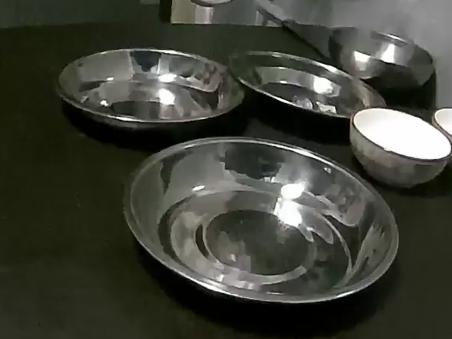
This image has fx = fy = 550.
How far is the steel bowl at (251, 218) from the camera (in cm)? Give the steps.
Actual size ≈ 16.2 cm
Edge pixels: (126, 196), (397, 245)
Size in pixels = √((397 − 126)² + (245 − 196)²) = 275 px
Depth = focal length × actual size ÷ size in pixels = 550 × 16.2 ÷ 275 = 32.4 cm
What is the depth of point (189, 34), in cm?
67.8
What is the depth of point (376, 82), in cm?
54.4
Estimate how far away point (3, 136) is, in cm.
42.9
